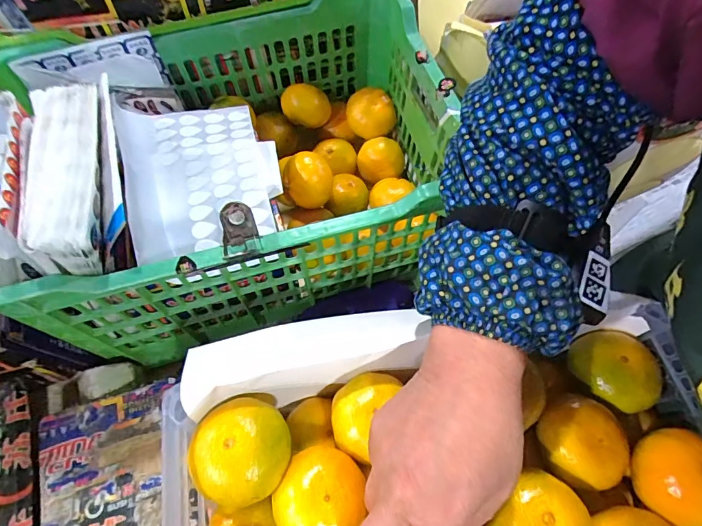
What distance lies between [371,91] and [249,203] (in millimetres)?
247

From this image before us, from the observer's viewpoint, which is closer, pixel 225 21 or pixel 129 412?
pixel 129 412

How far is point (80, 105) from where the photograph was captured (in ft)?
1.221

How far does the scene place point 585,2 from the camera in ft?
0.748

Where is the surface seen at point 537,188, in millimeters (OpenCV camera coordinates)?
(118, -47, 261)

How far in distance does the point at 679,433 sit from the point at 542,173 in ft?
0.744

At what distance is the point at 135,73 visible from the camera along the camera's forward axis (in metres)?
0.507

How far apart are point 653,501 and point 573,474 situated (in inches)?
2.09

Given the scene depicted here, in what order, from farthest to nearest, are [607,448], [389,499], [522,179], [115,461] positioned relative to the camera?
[115,461] > [607,448] > [522,179] > [389,499]

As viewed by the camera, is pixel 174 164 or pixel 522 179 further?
pixel 174 164

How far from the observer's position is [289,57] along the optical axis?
572mm

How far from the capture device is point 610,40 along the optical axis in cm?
22.1

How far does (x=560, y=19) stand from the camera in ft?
0.823

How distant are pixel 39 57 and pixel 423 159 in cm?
46.6

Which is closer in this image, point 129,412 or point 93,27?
point 129,412

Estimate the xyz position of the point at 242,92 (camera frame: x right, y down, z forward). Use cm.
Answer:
(-15.2, -23.9, 58.0)

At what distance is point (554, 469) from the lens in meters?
0.314

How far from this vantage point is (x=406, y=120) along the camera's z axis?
543 mm

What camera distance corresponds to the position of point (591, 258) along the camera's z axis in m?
0.272

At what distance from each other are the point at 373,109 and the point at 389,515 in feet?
1.571

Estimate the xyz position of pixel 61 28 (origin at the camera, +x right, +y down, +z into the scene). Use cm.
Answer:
(-34.4, -27.9, 49.2)

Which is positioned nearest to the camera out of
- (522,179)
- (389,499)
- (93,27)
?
(389,499)

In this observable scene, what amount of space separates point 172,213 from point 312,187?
160 millimetres
